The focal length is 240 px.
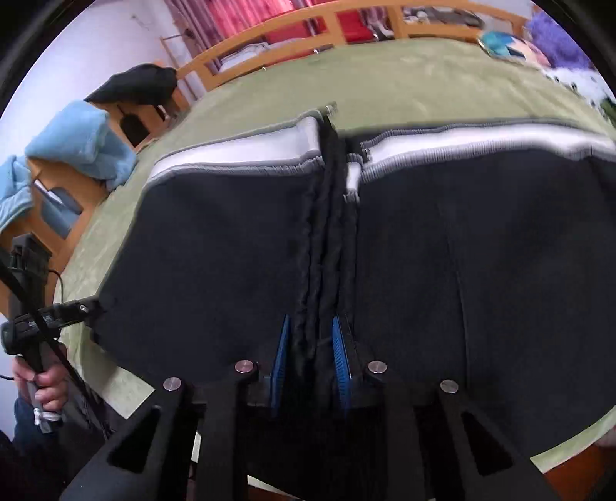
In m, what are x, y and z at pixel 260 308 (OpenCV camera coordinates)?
(-0.031, 0.028, 0.138)

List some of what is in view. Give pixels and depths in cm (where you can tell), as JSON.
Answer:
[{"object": "black garment", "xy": [134, 84]}, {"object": "pants", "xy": [215, 246], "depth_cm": 17.2}, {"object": "waistband", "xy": [250, 150]}]

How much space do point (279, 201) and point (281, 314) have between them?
85 mm

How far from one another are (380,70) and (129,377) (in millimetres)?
702

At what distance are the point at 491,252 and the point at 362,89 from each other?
384 millimetres

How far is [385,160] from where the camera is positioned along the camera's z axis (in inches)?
6.39

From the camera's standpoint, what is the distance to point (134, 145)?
2.423 feet

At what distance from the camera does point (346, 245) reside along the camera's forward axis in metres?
0.140

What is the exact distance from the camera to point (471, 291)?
0.334 feet

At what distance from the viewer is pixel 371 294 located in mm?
123

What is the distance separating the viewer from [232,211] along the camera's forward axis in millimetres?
180

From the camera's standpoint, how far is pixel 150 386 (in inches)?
5.81

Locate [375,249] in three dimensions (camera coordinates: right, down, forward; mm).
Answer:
(37, -8, 135)

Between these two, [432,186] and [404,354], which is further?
[432,186]

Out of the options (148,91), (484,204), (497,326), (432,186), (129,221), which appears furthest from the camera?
(148,91)

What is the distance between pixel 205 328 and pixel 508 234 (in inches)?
7.87

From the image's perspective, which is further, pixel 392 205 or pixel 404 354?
pixel 392 205

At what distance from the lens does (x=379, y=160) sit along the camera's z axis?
165mm
